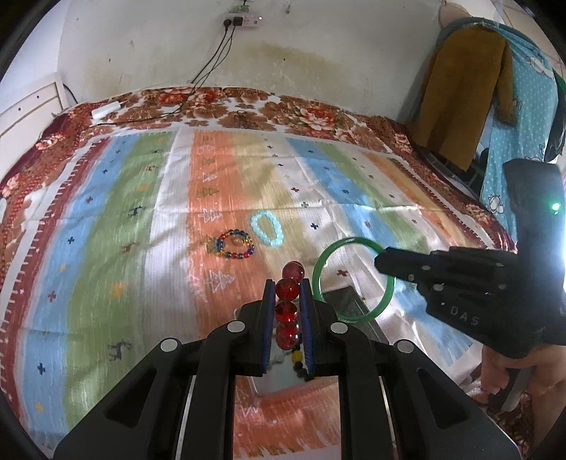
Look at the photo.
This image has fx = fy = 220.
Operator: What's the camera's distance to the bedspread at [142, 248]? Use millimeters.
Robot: About 278 mm.
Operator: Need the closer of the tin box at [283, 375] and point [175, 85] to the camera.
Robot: The tin box at [283, 375].
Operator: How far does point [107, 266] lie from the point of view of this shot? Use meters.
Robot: About 0.235 m.
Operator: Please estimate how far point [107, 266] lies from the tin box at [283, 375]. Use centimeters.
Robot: About 28.1 cm.
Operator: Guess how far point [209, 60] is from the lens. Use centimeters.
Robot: About 71.6 cm.
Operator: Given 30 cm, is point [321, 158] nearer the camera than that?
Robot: Nope.
